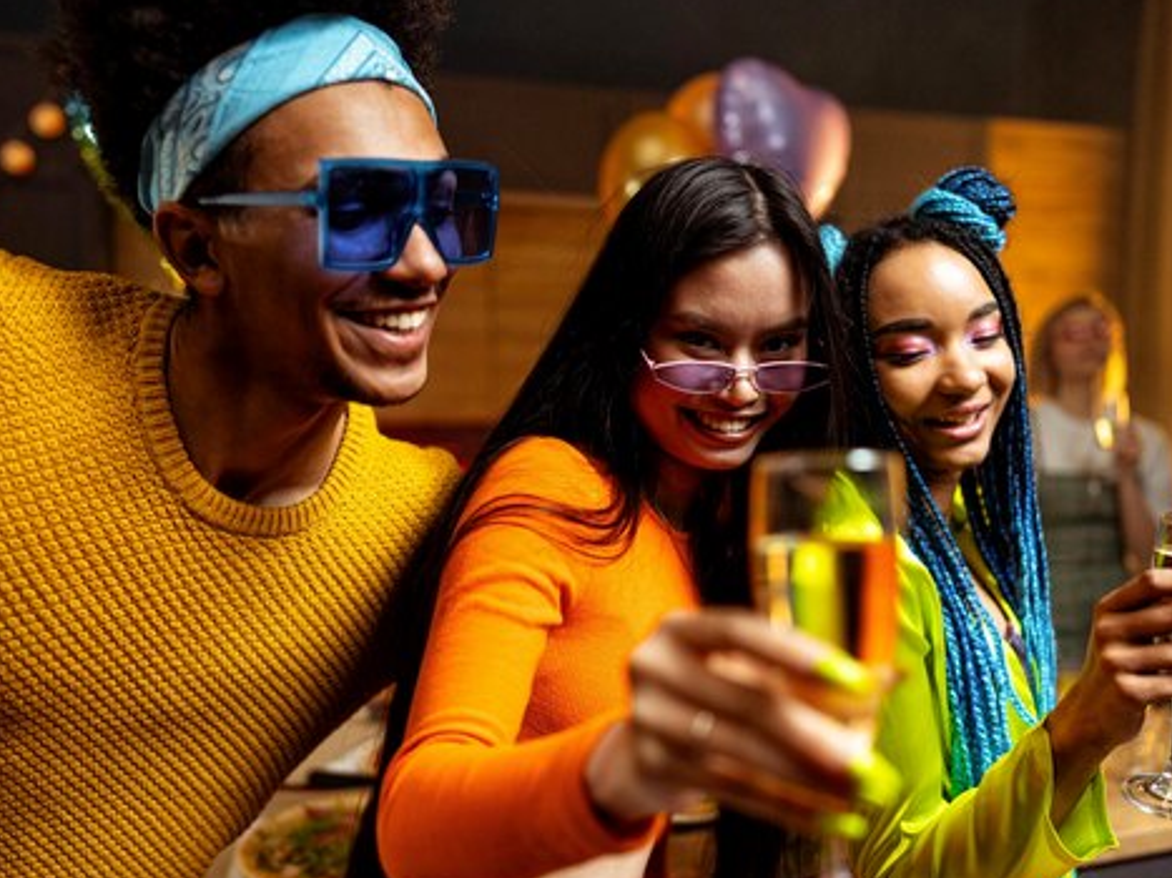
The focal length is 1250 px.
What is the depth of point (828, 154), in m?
3.848
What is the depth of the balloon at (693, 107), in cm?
396.3
